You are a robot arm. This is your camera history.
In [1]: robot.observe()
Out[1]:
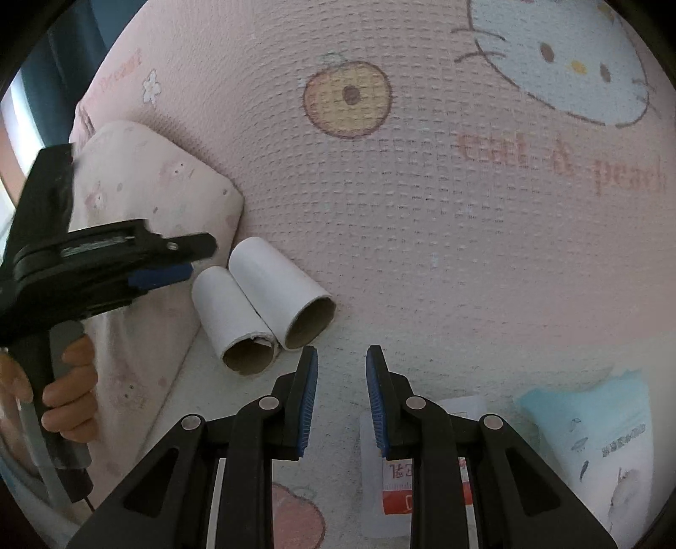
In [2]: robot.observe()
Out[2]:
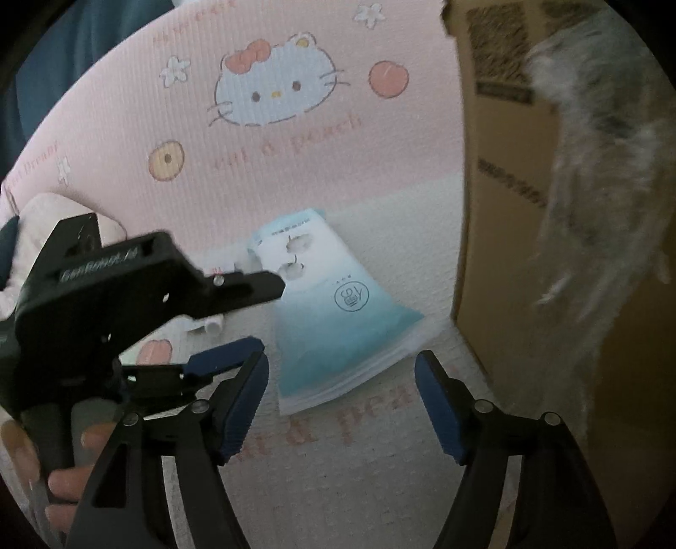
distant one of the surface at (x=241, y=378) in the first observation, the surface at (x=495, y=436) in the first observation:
the surface at (x=241, y=378) in the first observation
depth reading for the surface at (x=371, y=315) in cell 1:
194 mm
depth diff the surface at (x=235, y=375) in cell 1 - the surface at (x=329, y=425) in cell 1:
33 mm
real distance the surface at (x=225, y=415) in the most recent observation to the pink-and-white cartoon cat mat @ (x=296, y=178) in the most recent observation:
354 mm
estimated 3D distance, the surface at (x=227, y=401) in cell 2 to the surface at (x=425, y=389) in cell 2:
81 mm
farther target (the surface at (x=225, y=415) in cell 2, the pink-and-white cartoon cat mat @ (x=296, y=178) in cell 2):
the pink-and-white cartoon cat mat @ (x=296, y=178) in cell 2
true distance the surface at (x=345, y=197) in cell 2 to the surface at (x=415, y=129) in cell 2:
170 mm
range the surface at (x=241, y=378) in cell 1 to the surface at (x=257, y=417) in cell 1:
119 mm
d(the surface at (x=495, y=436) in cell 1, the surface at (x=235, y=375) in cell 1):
178 mm
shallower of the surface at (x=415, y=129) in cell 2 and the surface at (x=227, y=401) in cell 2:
the surface at (x=227, y=401) in cell 2
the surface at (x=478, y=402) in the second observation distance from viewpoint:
75 mm
